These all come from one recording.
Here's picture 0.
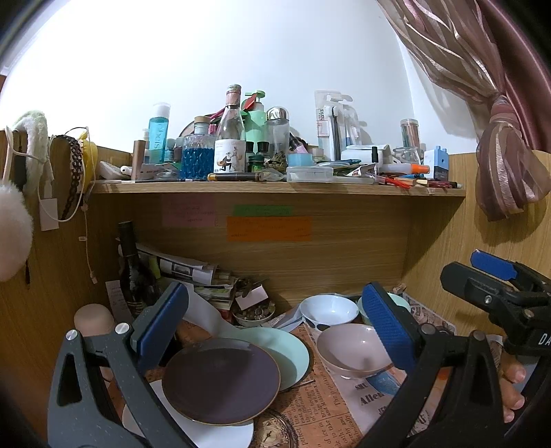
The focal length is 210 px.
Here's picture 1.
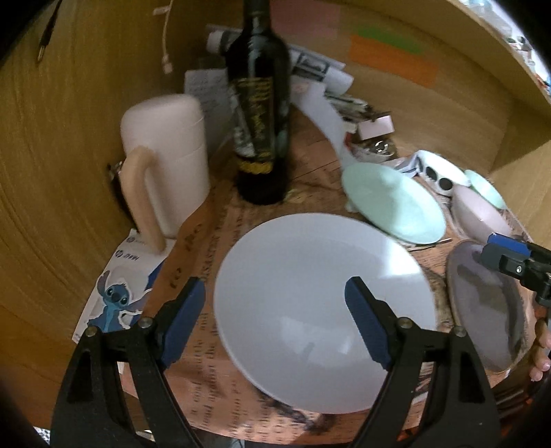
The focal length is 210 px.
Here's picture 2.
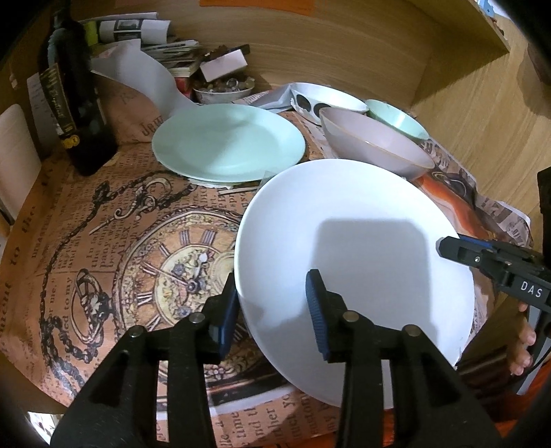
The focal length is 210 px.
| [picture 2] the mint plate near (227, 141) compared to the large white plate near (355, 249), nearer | the large white plate |
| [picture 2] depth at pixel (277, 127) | 27.2 centimeters |
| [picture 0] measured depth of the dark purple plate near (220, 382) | 27.8 centimeters |
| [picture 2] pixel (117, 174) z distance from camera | 18.2 centimeters |
